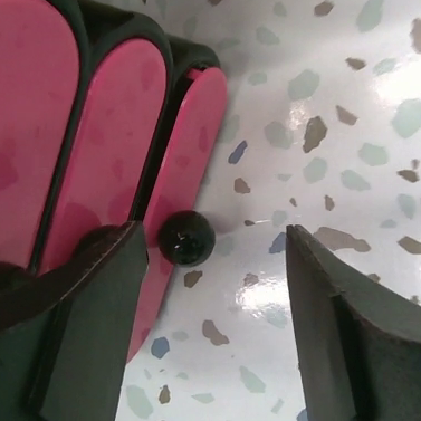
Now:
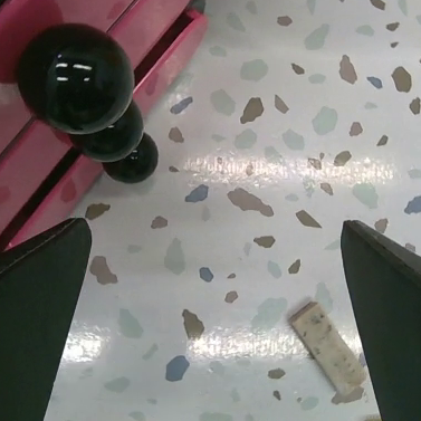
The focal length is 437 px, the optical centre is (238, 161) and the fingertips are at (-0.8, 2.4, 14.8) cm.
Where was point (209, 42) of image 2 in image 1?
[244, 72]
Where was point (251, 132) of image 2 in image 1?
[320, 159]
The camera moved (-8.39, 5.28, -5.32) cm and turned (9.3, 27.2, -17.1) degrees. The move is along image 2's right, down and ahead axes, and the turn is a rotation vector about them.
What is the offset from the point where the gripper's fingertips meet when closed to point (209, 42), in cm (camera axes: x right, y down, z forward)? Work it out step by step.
Same point in image 1: (244, 72)
Lens distortion: small
Corrected for the turn = (244, 72) rotated by (-9.3, -27.2, 17.1) degrees = (45, 112)
Disparity in x = 45 - 209 = -164 px
Pixels from centre = 45 - 238 = -193 px
Depth = (focal length · move right - pixels from centre · move ahead) / disparity = (437 · (-8.39) - (-193) · (-5.32)) / (-164) = (-3666.43 - 1026.76) / (-164) = -4693.19 / (-164) = 28.6 cm
Right of the camera = (x - centre x) · depth / focal length = (209 - 238) · 28.6 / 437 = -1.9 cm
Down from the camera = (y - centre y) · depth / focal length = (42 - 161) · 28.6 / 437 = -7.8 cm
Offset = (right, down, depth) - fingertips = (-1.9, -7.8, 28.6) - (-0.8, 2.4, 14.8) = (-1.1, -10.2, 13.8) cm
Between the fingers? no
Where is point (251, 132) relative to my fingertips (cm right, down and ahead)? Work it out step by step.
Same point in image 1: (320, 159)
Lens distortion: small
Corrected for the turn = (320, 159) rotated by (-9.3, -27.2, 17.1) degrees = (96, 225)
Disparity in x = 96 - 251 = -155 px
Pixels from centre = 96 - 238 = -142 px
Depth = (focal length · move right - pixels from centre · move ahead) / disparity = (437 · (-8.39) - (-142) · (-5.32)) / (-155) = (-3666.43 - 755.44) / (-155) = -4421.87 / (-155) = 28.5 cm
Right of the camera = (x - centre x) · depth / focal length = (251 - 238) · 28.5 / 437 = 0.8 cm
Down from the camera = (y - centre y) · depth / focal length = (132 - 161) · 28.5 / 437 = -1.9 cm
Offset = (right, down, depth) - fingertips = (0.8, -1.9, 28.5) - (-0.8, 2.4, 14.8) = (1.6, -4.3, 13.7) cm
Between the fingers? no
